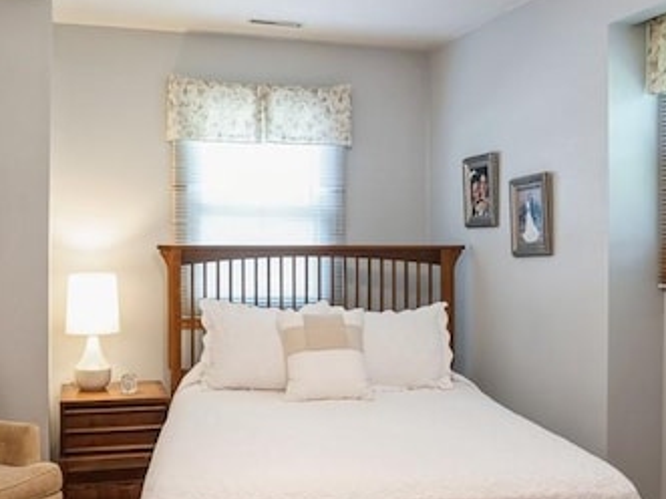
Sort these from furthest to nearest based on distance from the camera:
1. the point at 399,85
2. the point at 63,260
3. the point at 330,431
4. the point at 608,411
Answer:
the point at 399,85, the point at 63,260, the point at 608,411, the point at 330,431

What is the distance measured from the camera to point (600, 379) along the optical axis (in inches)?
133

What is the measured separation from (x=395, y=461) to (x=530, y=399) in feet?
5.50

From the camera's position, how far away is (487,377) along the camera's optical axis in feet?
13.9

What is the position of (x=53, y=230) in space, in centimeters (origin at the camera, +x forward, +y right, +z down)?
(397, -155, -11)

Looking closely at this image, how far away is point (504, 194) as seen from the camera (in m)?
4.08

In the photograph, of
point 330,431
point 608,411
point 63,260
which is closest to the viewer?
point 330,431

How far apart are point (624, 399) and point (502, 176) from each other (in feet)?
4.32

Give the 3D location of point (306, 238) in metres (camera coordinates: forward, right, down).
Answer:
(4.50, -0.17, -0.07)

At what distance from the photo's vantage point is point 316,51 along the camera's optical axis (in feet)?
14.9

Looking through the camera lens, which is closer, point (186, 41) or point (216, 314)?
point (216, 314)

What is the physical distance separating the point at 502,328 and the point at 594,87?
4.48ft

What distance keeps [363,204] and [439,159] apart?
1.82ft

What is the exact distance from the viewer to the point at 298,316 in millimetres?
3563

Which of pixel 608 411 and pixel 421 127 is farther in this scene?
pixel 421 127

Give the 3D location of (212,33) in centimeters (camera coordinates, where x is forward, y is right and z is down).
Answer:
(428, -72, -127)

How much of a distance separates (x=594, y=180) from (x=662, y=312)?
65cm

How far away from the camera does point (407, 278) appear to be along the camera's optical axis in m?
4.56

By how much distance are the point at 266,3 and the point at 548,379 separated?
2.32 meters

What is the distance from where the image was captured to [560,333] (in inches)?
143

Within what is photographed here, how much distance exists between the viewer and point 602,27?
10.9ft

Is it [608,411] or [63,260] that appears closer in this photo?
[608,411]

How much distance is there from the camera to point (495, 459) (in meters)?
2.43
